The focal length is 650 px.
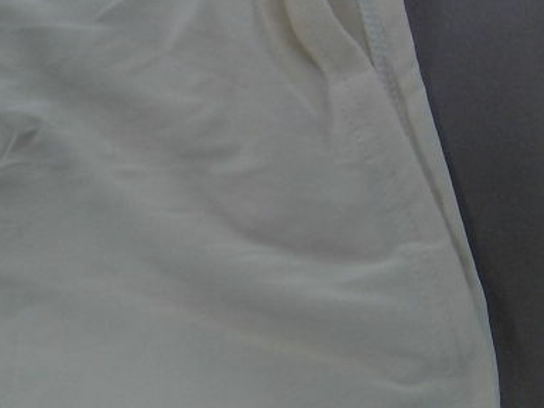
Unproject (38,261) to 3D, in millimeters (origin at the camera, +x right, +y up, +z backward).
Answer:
(-115, -28, -316)

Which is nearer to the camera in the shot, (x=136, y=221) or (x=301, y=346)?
(x=301, y=346)

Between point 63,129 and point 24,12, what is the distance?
66mm

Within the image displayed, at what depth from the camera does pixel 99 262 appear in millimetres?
308

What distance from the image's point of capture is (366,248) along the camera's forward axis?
28.6 cm

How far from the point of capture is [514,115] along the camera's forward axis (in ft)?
0.928

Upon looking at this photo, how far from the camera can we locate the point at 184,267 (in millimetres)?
298

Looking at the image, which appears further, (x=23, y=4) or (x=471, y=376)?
(x=23, y=4)

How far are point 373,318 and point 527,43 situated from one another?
5.25 inches

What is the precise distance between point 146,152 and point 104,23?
2.72 inches

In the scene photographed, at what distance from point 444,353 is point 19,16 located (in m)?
0.260

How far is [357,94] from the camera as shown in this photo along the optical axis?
294 millimetres

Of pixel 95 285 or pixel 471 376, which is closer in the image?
pixel 471 376

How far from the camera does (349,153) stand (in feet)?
0.960

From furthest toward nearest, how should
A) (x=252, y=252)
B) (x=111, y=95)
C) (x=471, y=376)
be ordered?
(x=111, y=95) > (x=252, y=252) > (x=471, y=376)

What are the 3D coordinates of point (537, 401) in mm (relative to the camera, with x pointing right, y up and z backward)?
(106, -79, -270)

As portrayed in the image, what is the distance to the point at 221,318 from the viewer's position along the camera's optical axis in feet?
0.959

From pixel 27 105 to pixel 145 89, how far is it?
63mm

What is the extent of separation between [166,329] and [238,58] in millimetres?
128

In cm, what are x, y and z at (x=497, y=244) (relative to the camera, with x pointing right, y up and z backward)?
(9.4, -1.7, -28.0)

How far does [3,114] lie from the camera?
0.323 meters

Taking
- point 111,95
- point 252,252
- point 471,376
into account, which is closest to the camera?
point 471,376

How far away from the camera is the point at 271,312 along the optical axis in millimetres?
288
